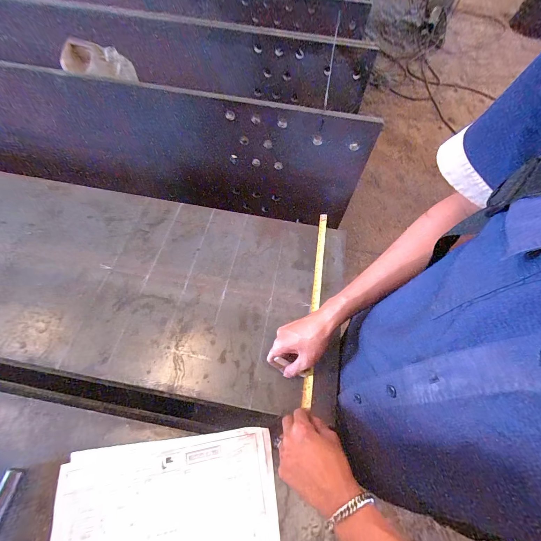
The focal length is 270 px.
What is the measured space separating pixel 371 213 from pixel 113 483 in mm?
1660

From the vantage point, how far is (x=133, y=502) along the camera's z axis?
38.3cm

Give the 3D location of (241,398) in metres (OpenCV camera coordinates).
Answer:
(-0.048, 0.212, 0.453)

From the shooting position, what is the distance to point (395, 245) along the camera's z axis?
39.1 centimetres

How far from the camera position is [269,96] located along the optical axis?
99.3 centimetres

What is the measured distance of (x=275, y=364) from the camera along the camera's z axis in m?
0.46

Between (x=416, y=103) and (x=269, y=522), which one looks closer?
(x=269, y=522)

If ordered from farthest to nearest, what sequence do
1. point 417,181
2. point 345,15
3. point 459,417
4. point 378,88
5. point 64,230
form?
point 378,88
point 417,181
point 345,15
point 64,230
point 459,417

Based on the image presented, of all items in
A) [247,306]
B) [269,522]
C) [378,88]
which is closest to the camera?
[269,522]

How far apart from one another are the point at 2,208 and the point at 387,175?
6.109 feet

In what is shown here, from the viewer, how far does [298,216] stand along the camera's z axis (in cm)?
98.0

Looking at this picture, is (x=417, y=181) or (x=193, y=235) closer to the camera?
(x=193, y=235)

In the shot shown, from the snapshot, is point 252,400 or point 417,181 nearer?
point 252,400

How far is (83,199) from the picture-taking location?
63.4cm

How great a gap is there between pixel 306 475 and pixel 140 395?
0.28 m

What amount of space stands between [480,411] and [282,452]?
255mm

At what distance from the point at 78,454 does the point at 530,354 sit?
54.7 cm

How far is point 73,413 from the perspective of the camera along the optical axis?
0.43 m

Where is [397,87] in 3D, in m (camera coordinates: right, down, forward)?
(0.997, -1.435, 2.141)

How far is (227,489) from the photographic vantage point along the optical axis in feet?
1.30

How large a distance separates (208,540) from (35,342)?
1.370ft

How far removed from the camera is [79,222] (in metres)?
0.61

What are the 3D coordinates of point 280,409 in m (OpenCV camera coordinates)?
(0.016, 0.228, 0.449)
